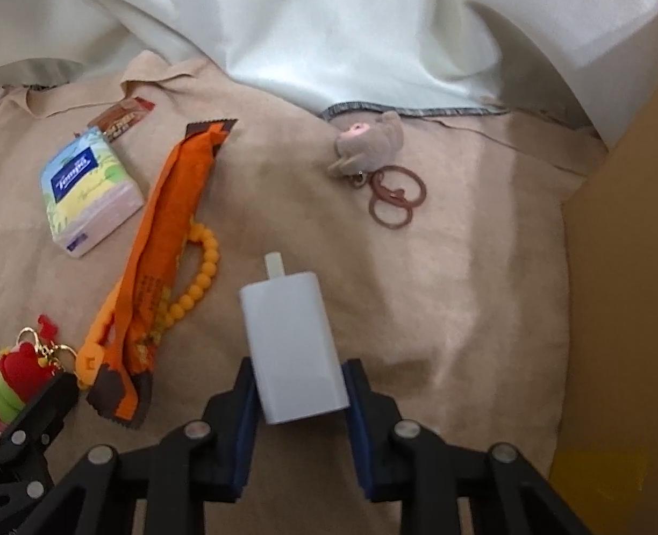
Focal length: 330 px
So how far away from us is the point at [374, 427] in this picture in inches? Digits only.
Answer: 3
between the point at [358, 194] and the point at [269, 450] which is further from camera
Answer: point at [358, 194]
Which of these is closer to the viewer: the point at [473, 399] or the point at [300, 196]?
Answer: point at [473, 399]
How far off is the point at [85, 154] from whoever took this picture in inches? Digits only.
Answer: 6
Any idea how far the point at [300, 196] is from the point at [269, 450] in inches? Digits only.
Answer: 5
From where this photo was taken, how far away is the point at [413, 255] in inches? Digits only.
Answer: 6
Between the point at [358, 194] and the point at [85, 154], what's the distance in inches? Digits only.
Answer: 6
